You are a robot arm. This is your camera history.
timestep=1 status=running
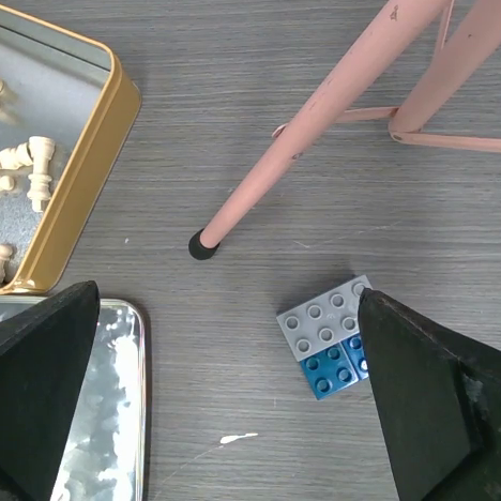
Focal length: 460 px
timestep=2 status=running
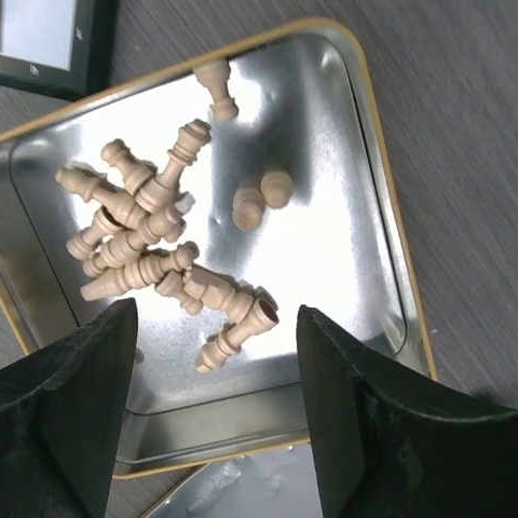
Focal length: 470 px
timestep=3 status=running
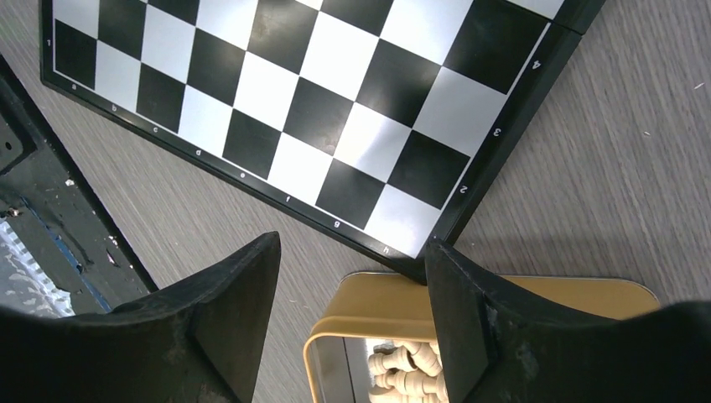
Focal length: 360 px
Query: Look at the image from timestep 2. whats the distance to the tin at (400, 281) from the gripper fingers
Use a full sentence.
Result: The distance from the fingertips to the tin at (400, 281) is 14.5 centimeters.
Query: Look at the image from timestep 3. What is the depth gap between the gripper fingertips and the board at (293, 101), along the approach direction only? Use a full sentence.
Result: Ignoring sideways offset, the board at (293, 101) is ahead of the fingertips along the gripper's pointing direction by 7.9 centimeters.
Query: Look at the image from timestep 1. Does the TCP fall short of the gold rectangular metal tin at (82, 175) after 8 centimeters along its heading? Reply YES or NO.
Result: YES
